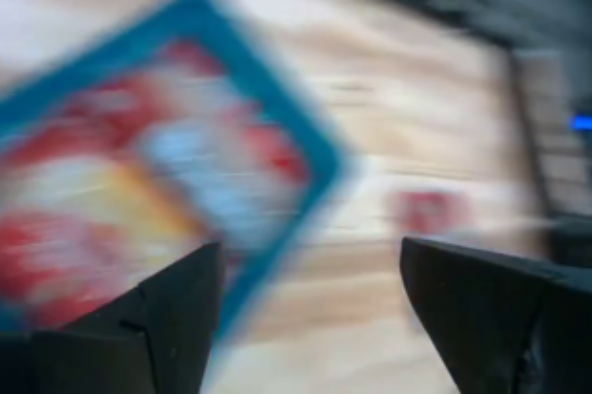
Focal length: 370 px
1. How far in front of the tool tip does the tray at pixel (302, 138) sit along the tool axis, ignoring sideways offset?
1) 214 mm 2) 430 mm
1) 214 mm
